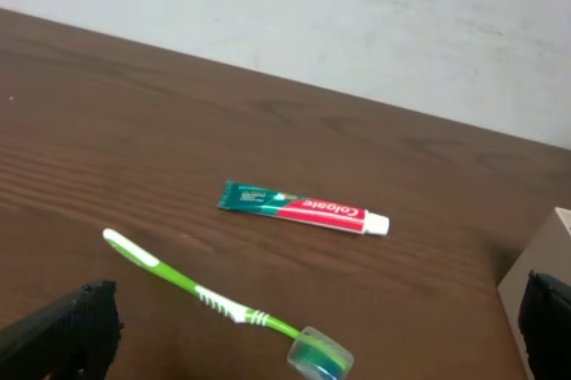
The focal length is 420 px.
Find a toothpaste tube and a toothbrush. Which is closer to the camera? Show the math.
Toothpaste tube: at (251, 199), depth ≈ 36.2 cm
Toothbrush: at (321, 358), depth ≈ 25.2 cm
Comparison: 25.2 < 36.2
Closer: toothbrush
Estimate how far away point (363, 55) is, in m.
0.594
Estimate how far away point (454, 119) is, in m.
0.637
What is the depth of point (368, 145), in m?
0.513
